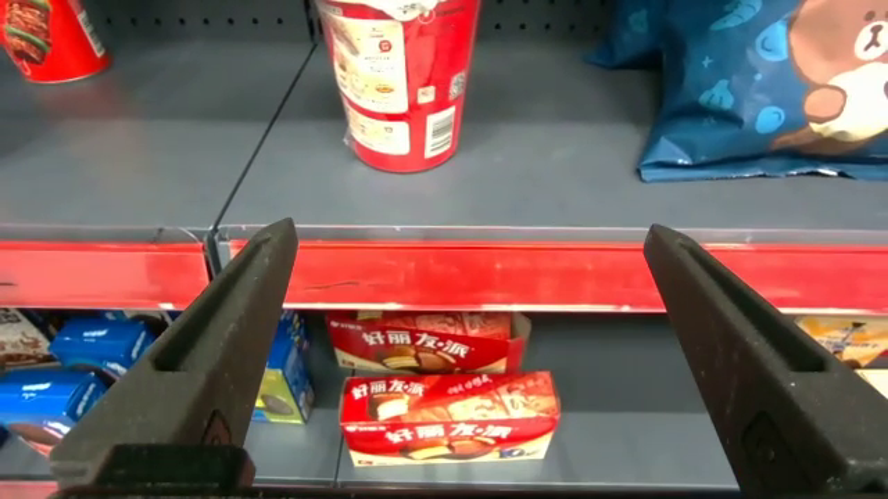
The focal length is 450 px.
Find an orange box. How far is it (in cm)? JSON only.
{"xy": [458, 417], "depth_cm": 51.2}
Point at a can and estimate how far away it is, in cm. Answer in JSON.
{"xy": [398, 40], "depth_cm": 22.6}
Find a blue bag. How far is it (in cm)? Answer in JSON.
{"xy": [774, 111], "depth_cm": 25.8}
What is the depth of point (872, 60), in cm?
24.5
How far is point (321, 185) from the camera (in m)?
0.289
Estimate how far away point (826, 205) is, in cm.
26.8
